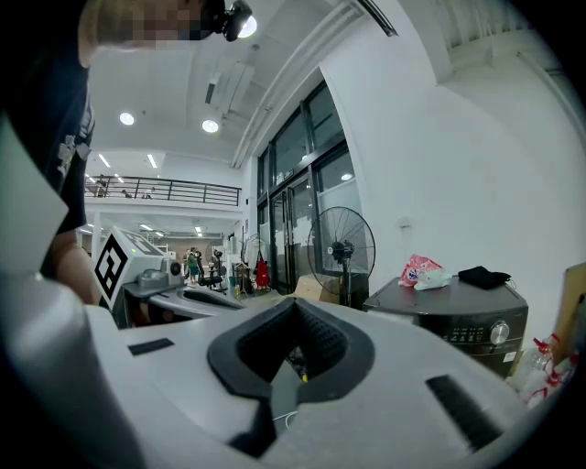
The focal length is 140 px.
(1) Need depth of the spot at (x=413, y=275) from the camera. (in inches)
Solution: about 21.2 in
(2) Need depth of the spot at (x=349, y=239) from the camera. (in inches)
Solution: about 54.0 in
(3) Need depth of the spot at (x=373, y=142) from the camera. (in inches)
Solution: about 45.4 in
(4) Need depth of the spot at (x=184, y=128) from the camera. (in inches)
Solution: about 126.4 in
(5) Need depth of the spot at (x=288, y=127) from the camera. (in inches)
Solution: about 128.5 in
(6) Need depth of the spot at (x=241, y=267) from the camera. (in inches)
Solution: about 131.2 in
